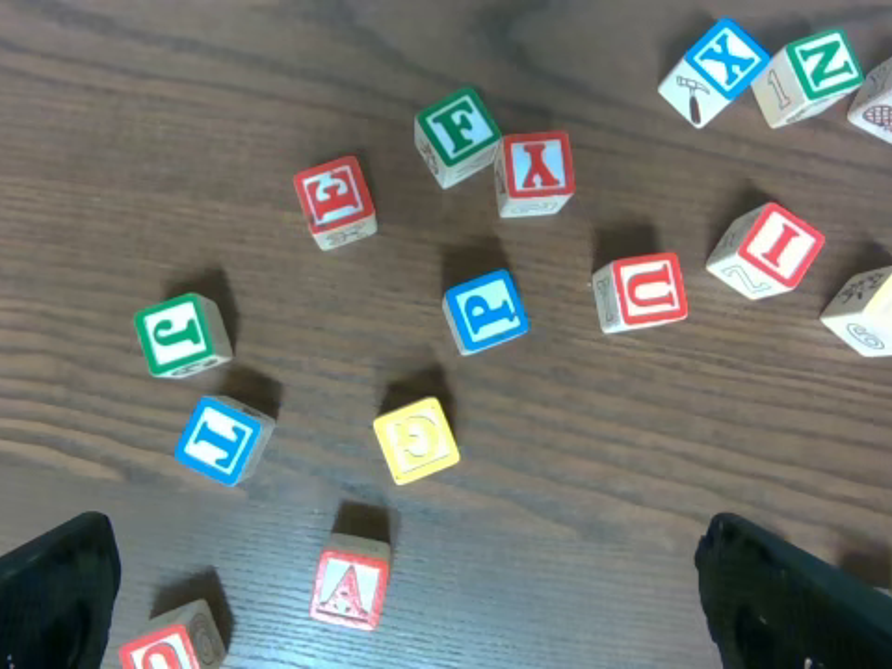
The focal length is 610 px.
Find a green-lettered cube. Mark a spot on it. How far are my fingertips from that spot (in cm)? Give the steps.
Where the fingertips would meet: pixel (395, 549), depth ≈ 9.5 cm
Green-lettered cube: pixel (181, 324), depth ≈ 26.6 cm
Ahead = object depth - fingertip depth = 26.6 - 9.5 = 17.1 cm
Right of the fingertips ≈ -9.6 cm
Down from the fingertips ≈ -3.9 cm
Distance = sqrt(ahead^2 + right^2 + down^2) = sqrt(17.1^2 + (-9.6)^2 + (-3.9)^2) = 20.0 cm
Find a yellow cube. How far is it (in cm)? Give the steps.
Pixel: (411, 428)
Edge pixels: (403, 407), (430, 474)
Span in pixels = sqrt((430 - 403)^2 + (474 - 407)^2) = 72 px
Physical span ≈ 3.1 cm
Depth = focal length * physical span / span in pixels = 610 * 3.1 / 72 = 26.3 cm
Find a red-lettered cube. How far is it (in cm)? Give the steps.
Pixel: (329, 184)
Edge pixels: (306, 213), (369, 192)
Span in pixels = sqrt((369 - 306)^2 + (213 - 192)^2) = 66 px
Physical span ≈ 3.0 cm
Depth = focal length * physical span / span in pixels = 610 * 3.0 / 66 = 27.7 cm
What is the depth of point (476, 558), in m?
0.286
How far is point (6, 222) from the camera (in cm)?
30.2
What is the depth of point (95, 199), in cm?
30.3
